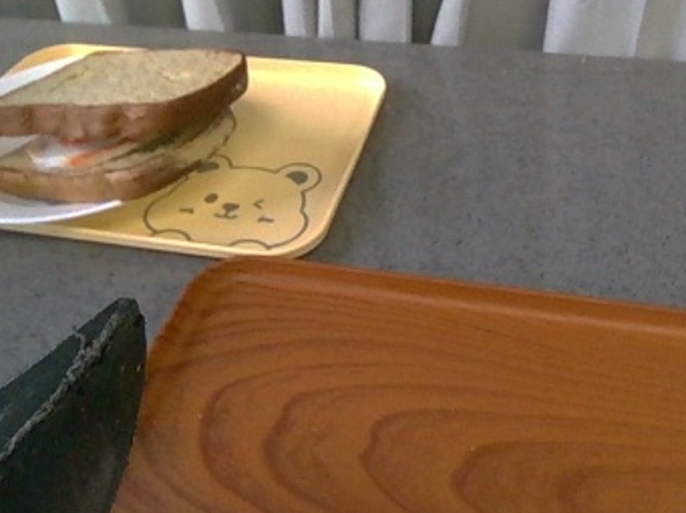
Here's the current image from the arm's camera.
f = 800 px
Compared with the fingertips, the wooden tray near (363,441) sits off to the side by 3.0cm left.
Only counting the approach direction, the wooden tray near (363,441) is forward of the fingertip plane by 17.1cm.
